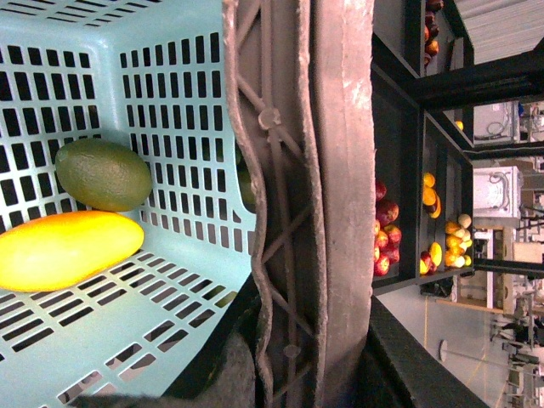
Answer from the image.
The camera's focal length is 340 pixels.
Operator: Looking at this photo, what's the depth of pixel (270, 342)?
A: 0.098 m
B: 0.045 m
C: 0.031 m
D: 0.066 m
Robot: D
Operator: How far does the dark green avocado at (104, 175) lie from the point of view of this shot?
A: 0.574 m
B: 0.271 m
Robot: B
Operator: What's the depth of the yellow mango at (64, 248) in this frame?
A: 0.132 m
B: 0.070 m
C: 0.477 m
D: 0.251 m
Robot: D
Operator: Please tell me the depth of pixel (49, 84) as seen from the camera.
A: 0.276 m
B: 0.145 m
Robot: A
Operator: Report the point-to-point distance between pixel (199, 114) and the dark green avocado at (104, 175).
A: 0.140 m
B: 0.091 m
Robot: B
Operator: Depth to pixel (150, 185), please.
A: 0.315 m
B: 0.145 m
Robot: A
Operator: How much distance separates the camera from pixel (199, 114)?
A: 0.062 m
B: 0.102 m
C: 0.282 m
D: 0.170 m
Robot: C
